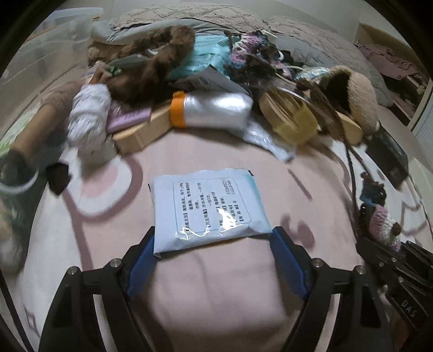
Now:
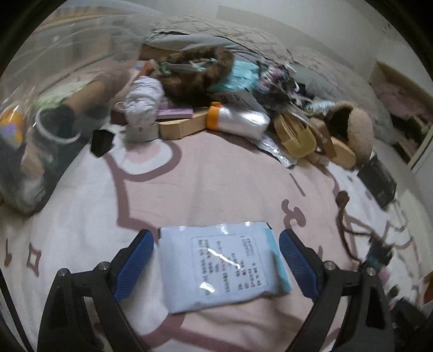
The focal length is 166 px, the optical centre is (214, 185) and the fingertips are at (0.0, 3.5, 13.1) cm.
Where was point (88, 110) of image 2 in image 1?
[43, 140]
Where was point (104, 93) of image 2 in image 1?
[55, 115]
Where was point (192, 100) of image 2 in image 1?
[153, 95]
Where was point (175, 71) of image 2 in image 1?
[123, 68]
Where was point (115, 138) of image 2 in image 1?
[72, 166]
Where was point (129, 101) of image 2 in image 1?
[72, 123]
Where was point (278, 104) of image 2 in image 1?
[261, 80]
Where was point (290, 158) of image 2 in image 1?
[286, 147]
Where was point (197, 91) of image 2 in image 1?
[155, 84]
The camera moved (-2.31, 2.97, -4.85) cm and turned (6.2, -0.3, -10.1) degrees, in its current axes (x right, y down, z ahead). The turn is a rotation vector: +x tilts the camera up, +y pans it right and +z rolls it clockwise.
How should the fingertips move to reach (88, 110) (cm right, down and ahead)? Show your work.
In image 1: (43, 140)
Lens distortion: too large to triangulate
Depth ≈ 17.0 cm
Right of the camera ≈ -18.4 cm
Down from the camera ≈ -10.9 cm
From the fingertips = (right, down, depth) − fingertips = (-18.4, -10.9, 17.0) − (0.0, 3.5, 13.1) = (-18.4, -14.4, 3.9) cm
Is that point where the fingertips would close? no
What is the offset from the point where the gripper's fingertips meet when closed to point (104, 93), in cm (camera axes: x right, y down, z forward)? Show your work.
In image 1: (55, 115)
Lens distortion: too large to triangulate
Depth ≈ 19.4 cm
Right of the camera ≈ -18.0 cm
Down from the camera ≈ -14.9 cm
From the fingertips = (right, down, depth) − fingertips = (-18.0, -14.9, 19.4) − (0.0, 3.5, 13.1) = (-18.0, -18.4, 6.3) cm
Is that point where the fingertips would close? no
